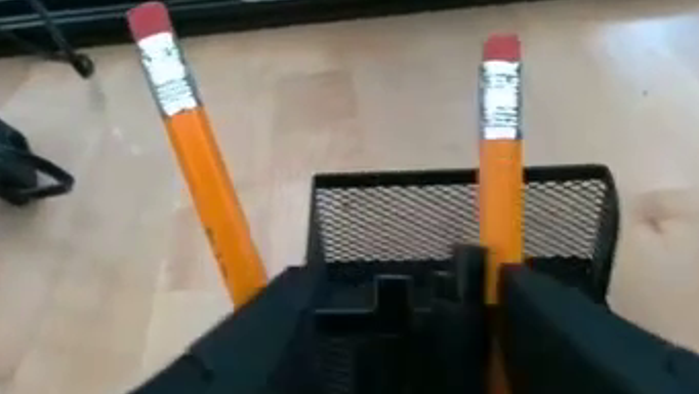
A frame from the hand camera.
Say the depth of the orange pencil located at x=501, y=237. Round it. 11 centimeters
What depth does the camera see point x=538, y=243 at? Round it. 24 centimeters
Point x=490, y=276 — depth? Round it. 11 centimeters
I'm checking: point x=138, y=368 further than 40 centimeters from the camera? Answer yes or no. No
Which one is deeper in the image, point x=31, y=146 or point x=574, y=232? Point x=31, y=146
In this picture, how far from the camera is point x=603, y=321? Round it. 8 centimeters
Depth to point x=273, y=68, please. Round it. 40 centimeters
